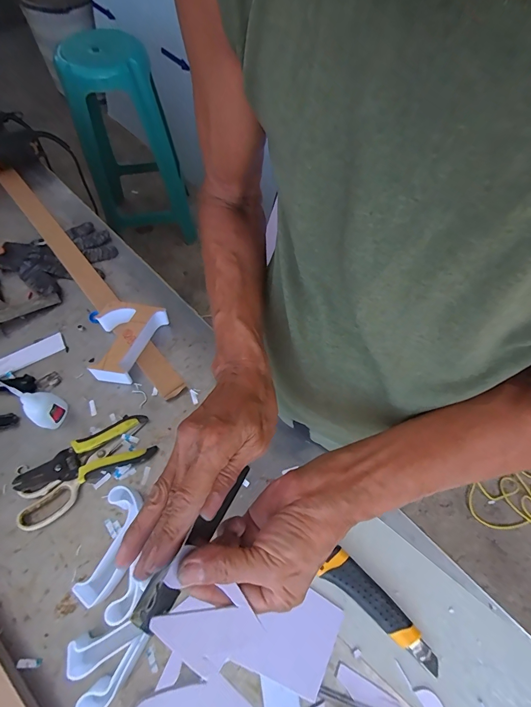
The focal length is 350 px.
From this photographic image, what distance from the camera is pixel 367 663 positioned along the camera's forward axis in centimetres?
39.6

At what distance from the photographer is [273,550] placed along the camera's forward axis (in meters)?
0.232

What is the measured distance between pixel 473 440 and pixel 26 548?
523 millimetres

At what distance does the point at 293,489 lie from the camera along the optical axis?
266 mm

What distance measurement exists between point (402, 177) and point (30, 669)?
590 mm

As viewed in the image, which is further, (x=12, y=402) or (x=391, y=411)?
(x=12, y=402)

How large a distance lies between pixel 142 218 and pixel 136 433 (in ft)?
4.252

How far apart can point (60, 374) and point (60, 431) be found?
0.302ft

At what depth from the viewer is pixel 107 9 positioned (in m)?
1.786

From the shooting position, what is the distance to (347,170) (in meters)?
0.206

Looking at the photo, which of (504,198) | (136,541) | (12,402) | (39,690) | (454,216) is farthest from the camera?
(12,402)

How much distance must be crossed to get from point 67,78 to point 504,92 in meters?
1.401

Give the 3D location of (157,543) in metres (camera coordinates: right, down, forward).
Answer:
(-0.073, 0.129, 0.236)

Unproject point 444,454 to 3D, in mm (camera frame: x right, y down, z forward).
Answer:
(140, 79, 272)

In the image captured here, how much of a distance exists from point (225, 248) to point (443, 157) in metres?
0.234

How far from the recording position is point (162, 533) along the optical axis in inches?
9.36

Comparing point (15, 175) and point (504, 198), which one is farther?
point (15, 175)

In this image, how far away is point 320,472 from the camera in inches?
10.75

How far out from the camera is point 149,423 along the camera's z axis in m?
0.514

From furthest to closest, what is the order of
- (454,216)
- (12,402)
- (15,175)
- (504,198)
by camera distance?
(15,175) → (12,402) → (454,216) → (504,198)

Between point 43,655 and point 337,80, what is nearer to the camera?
point 337,80

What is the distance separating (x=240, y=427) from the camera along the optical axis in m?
0.258

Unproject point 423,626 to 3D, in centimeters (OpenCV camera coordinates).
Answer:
(18.6, 32.2, 40.9)
